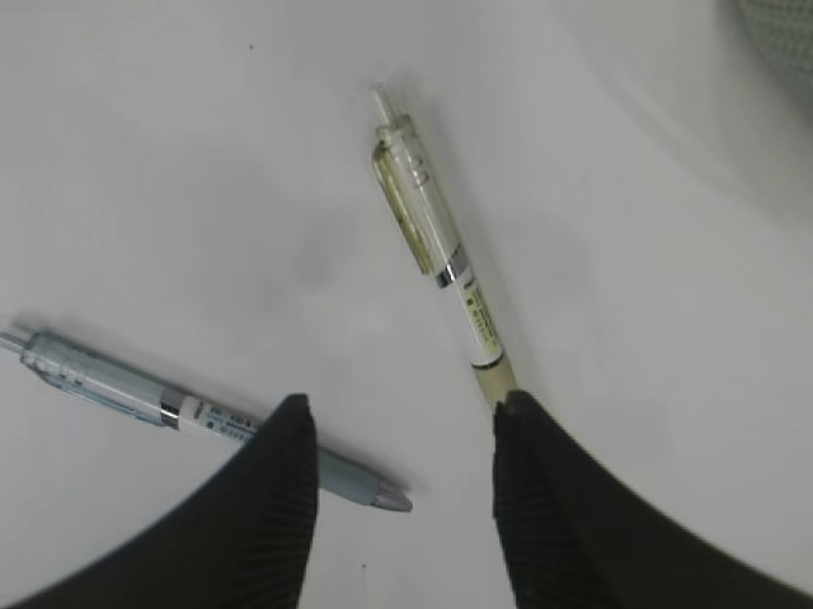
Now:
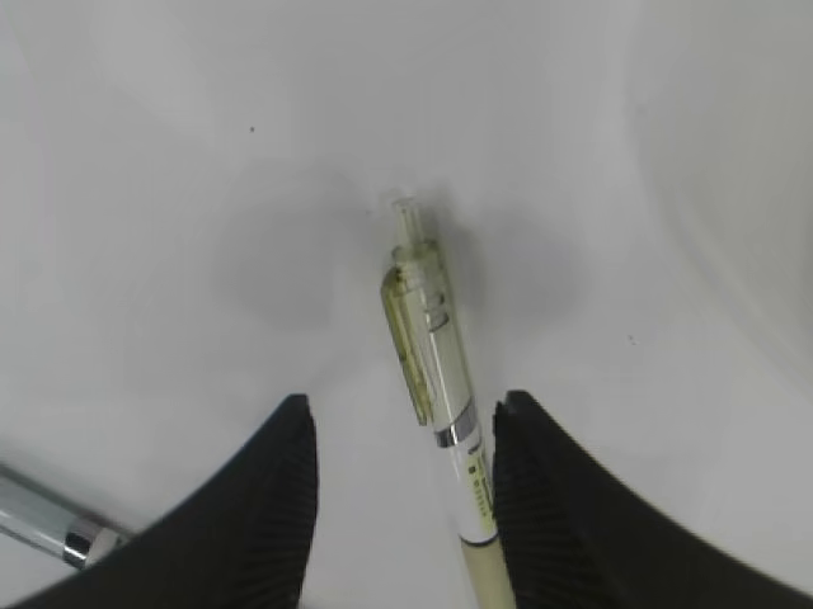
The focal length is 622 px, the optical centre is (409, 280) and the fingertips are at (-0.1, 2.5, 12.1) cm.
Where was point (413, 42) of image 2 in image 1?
out of view
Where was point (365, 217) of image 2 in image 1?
[349, 105]
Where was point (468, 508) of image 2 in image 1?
[471, 336]
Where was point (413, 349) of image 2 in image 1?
[408, 213]
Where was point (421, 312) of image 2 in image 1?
[406, 173]
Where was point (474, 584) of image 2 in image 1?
[486, 398]
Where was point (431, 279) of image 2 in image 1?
[409, 146]
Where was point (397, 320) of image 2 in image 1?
[390, 188]
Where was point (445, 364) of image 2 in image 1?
[433, 214]
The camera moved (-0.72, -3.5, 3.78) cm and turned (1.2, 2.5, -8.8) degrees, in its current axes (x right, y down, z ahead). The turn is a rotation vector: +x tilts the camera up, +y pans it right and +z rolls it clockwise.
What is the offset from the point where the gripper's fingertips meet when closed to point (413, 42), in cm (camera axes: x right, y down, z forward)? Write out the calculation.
Match in image 1: out of view, so can't triangulate
Depth by eye ≈ 13.0 cm
Right of the camera = (x - centre x) * depth / focal length = (413 - 409) * 13.0 / 622 = 0.1 cm
Down from the camera = (y - centre y) * depth / focal length = (42 - 280) * 13.0 / 622 = -5.0 cm
Offset = (right, down, depth) - fingertips = (0.1, -5.0, 13.0) - (-0.1, 2.5, 12.1) = (0.2, -7.5, 0.9) cm
If I closed now, would that point be between the fingertips? no
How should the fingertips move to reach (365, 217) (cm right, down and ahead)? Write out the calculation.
Match in image 1: (349, 105)
Lens distortion: small
Without the rotation = (349, 105) rotated by (-1.2, -2.5, 8.8) degrees = (349, 109)
Disparity in y = 109 - 217 = -108 px
Pixels from centre = 109 - 280 = -171 px
Depth = (focal length * move down - pixels from centre * move ahead) / disparity = (622 * (-3.5) - (-171) * 3.78) / (-108) = (-2177 - (-646.38)) / (-108) = -1530.62 / (-108) = 14.2 cm
Right of the camera = (x - centre x) * depth / focal length = (365 - 409) * 14.2 / 622 = -1.0 cm
Down from the camera = (y - centre y) * depth / focal length = (217 - 280) * 14.2 / 622 = -1.4 cm
Offset = (right, down, depth) - fingertips = (-1.0, -1.4, 14.2) - (-0.1, 2.5, 12.1) = (-0.9, -3.9, 2.1) cm
If I closed now, would that point be between the fingertips? no
